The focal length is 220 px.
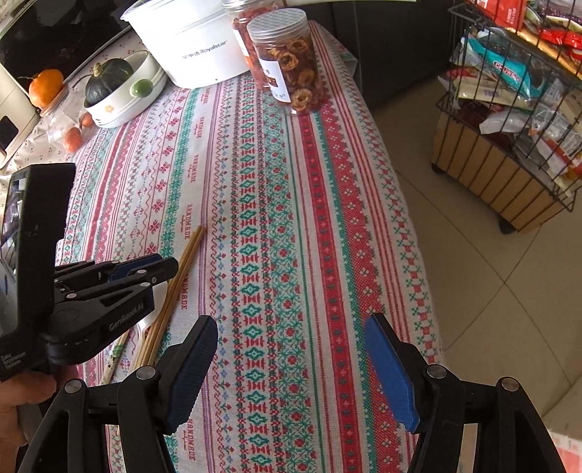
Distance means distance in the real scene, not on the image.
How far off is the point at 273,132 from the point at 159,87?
10.89 inches

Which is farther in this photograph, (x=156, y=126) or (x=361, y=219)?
(x=156, y=126)

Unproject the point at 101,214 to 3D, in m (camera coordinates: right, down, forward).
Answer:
(-0.278, -0.043, 0.316)

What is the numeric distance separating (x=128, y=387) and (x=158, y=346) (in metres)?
0.187

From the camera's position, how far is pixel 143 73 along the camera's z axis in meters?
0.331

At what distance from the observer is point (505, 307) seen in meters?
0.428

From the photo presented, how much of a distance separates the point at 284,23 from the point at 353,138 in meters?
0.141

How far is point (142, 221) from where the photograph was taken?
290 millimetres

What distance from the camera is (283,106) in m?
0.291

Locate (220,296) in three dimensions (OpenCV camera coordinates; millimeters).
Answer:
(-63, 47, 230)

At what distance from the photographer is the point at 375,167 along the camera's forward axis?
0.795 feet

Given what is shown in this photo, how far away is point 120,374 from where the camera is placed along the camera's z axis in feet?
0.727

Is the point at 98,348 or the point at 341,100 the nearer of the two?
the point at 98,348

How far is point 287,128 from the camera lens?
28.9 centimetres

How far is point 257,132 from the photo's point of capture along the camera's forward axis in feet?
0.978

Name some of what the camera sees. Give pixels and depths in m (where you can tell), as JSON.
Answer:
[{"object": "wire snack rack", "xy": [516, 102]}, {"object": "chopsticks", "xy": [185, 262], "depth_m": 0.249}]

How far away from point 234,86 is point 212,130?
0.093 meters

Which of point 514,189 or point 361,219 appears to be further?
point 514,189
